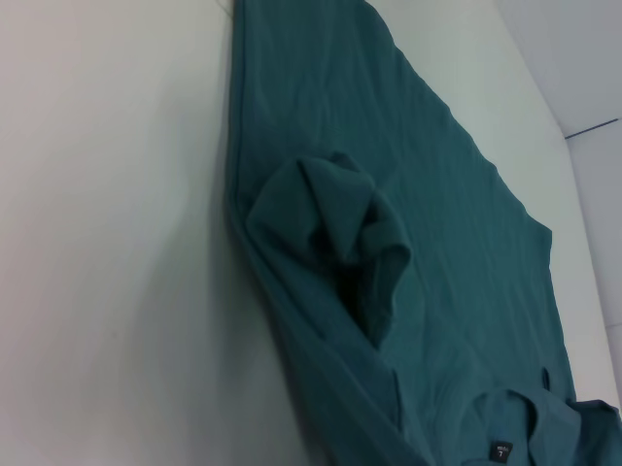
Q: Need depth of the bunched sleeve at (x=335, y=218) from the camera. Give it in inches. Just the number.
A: 8.7
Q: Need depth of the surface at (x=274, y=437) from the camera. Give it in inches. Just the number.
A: 9.2
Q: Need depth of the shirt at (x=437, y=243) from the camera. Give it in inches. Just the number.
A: 17.0
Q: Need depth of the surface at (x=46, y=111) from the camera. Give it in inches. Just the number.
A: 7.5
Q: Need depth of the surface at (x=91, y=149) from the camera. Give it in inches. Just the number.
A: 8.0
